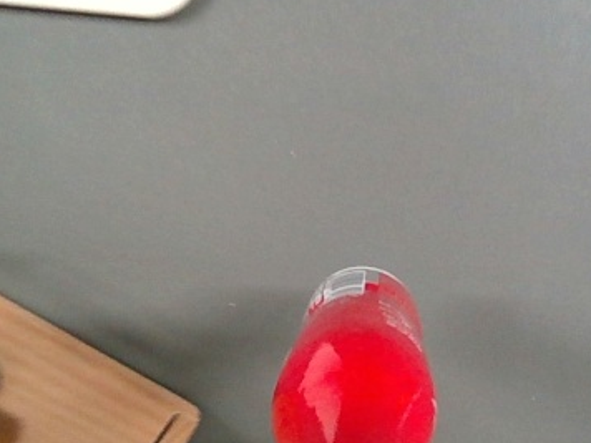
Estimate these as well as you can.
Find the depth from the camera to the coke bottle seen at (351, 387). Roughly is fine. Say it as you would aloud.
sixteen centimetres

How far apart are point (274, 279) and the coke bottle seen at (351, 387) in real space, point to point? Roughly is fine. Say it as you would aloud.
twenty-nine centimetres

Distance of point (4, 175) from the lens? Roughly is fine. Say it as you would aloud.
forty-six centimetres

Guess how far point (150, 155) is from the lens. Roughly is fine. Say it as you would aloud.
forty-five centimetres

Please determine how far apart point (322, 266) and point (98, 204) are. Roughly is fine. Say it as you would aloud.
sixteen centimetres

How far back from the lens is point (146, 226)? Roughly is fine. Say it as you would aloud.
forty-six centimetres

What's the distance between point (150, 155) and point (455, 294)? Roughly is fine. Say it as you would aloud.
twenty-three centimetres

